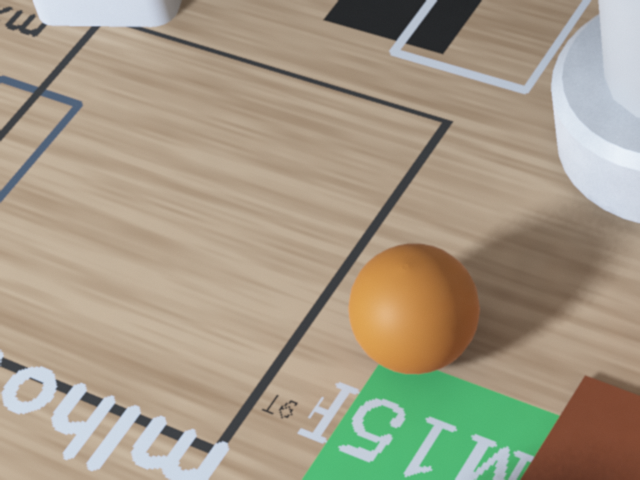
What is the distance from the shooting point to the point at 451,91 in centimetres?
71.9

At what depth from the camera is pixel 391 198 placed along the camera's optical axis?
27.11 inches

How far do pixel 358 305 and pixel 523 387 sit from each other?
6.1cm

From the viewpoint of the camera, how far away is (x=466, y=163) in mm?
694

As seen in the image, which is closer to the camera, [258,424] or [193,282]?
[258,424]

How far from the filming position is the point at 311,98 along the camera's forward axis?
729mm

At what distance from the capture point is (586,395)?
615 millimetres

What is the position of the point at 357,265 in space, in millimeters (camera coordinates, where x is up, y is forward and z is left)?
(-9, 671, -13)

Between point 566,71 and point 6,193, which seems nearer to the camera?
point 566,71

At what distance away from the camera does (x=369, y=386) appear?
2.085 feet

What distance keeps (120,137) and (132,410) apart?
0.131 metres

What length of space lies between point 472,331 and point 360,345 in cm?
3.7

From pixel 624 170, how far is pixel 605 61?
0.130 feet

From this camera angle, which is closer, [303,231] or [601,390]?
[601,390]

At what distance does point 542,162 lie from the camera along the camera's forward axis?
0.688 metres

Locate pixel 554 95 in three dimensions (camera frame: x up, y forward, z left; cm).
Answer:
(5.0, 66.4, -8.1)

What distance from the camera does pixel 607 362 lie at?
0.626m
